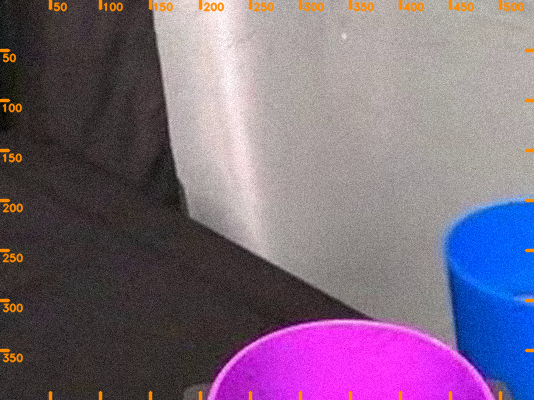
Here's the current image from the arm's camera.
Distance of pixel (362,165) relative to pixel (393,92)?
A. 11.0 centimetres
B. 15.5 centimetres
A.
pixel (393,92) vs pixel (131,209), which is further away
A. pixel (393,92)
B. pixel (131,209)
A.
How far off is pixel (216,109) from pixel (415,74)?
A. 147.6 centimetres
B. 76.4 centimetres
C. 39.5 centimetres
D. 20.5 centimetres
C.
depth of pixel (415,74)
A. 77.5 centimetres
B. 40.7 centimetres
A.
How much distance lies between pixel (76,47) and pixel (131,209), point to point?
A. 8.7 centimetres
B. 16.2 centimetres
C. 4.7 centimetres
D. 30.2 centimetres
D.
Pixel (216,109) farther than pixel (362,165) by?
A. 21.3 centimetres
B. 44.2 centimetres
A.
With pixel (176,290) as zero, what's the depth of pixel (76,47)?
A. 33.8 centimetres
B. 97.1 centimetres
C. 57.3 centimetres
A.
